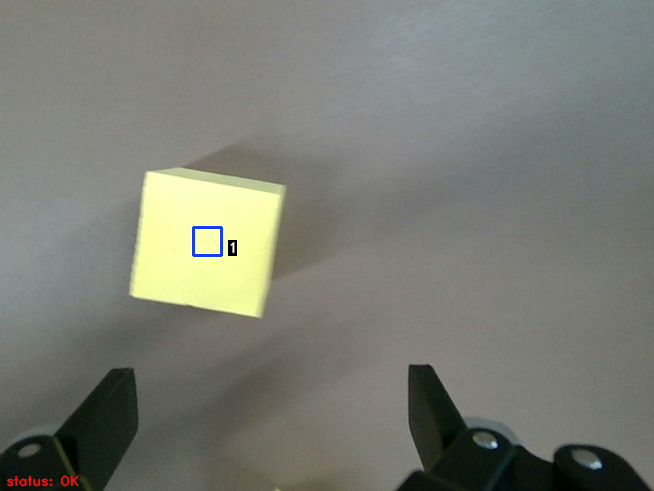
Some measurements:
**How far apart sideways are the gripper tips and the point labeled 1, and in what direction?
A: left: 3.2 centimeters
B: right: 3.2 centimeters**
A: left: 3.2 centimeters

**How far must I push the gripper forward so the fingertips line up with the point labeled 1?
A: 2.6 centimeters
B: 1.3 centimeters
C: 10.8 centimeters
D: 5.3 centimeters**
D: 5.3 centimeters

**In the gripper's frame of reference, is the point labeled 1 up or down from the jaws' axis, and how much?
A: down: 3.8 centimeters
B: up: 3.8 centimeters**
B: up: 3.8 centimeters

